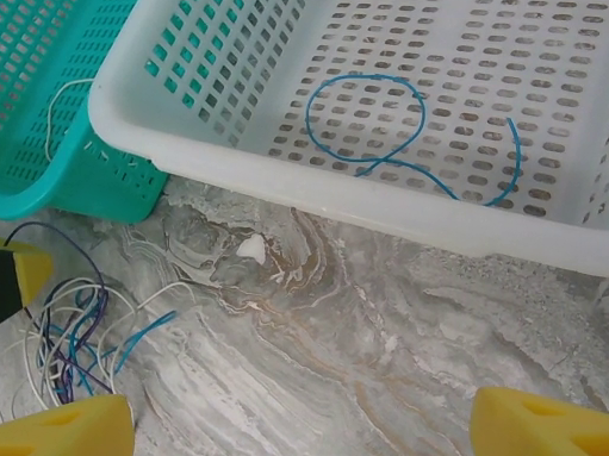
(1) Guess how far the spot at pixel (441, 176) is from the lens. Use a full sentence.
Solution: Measured from the camera, the spot at pixel (441, 176) is 26.2 cm away.
(2) What is the distance between the small white scrap at (253, 248) and the spot at pixel (511, 13), measured point to point? Use a full sentence.
Solution: The estimated distance from the spot at pixel (511, 13) to the small white scrap at (253, 248) is 21.7 cm.
(3) What distance separates the white basket at (269, 173) from the camera? Use a full sentence.
Solution: The white basket at (269, 173) is at a depth of 17.7 cm.
(4) Which of the spot at pixel (497, 453) and the small white scrap at (253, 248) is the camera farther from? Use a full sentence.
Solution: Given the spot at pixel (497, 453) and the small white scrap at (253, 248), the farther one from the lens is the small white scrap at (253, 248).
(5) From the camera, how far is the spot at pixel (452, 220)? Use a full sentence.
Solution: The z-distance from the camera to the spot at pixel (452, 220) is 14.8 cm.
(6) Depth ordering question: the spot at pixel (359, 350) in front of the spot at pixel (202, 260) relative to the camera? True or false?
Solution: true
